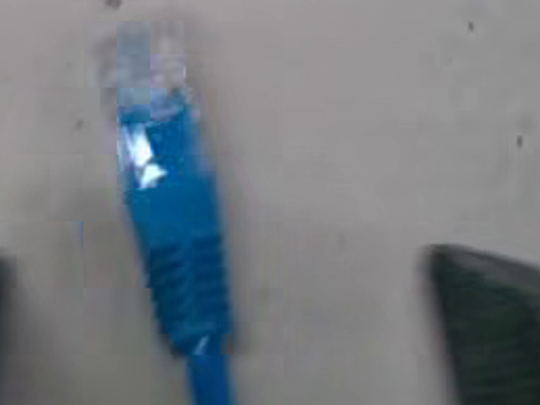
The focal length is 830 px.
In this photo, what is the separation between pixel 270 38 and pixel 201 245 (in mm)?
34

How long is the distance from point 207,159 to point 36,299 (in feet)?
0.096

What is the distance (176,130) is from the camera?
0.356 feet

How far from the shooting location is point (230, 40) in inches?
4.64

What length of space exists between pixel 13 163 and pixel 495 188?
0.069 metres

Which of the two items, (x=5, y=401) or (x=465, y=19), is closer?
(x=5, y=401)

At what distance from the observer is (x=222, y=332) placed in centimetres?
10.4

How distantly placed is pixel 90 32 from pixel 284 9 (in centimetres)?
2.9

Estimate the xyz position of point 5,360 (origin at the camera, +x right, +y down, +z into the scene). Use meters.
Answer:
(-0.032, 0.019, 0.096)

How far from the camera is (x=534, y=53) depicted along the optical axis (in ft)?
0.444

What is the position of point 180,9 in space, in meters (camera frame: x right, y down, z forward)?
(-0.013, -0.028, 0.117)

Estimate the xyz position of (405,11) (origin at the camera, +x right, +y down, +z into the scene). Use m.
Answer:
(0.020, -0.029, 0.130)

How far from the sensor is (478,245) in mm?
123

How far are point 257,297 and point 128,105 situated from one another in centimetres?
3.1

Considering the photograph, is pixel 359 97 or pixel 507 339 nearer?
pixel 507 339

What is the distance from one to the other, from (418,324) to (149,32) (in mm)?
54

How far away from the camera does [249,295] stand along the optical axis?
0.354ft

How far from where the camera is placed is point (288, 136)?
11.6 centimetres

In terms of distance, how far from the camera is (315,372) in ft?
0.352

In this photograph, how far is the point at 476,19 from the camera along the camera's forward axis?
134 mm
